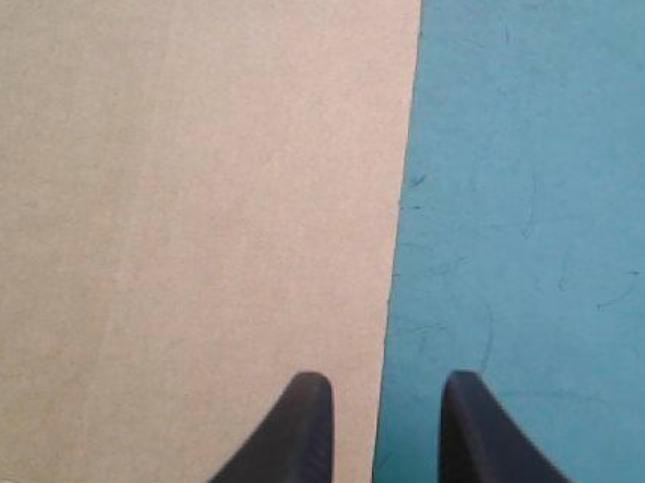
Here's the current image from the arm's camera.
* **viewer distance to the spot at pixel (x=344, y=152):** 291 millimetres
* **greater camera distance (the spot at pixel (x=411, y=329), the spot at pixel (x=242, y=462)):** the spot at pixel (x=411, y=329)
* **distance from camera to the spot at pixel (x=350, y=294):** 278 millimetres
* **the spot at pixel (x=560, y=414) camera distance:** 264 millimetres
